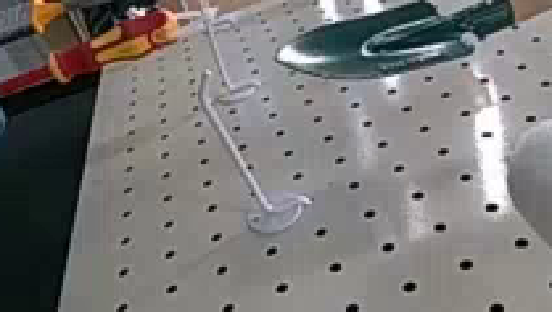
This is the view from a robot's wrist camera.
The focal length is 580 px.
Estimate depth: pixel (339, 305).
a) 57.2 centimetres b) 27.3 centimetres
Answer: b
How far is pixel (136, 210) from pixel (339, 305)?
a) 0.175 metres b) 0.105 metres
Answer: a
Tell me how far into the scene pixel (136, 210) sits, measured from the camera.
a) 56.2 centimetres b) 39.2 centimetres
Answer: b
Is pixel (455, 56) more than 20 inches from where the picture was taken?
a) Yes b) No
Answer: b
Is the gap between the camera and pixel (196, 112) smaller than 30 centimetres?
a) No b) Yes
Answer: a
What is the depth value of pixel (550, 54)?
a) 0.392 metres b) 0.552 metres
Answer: a
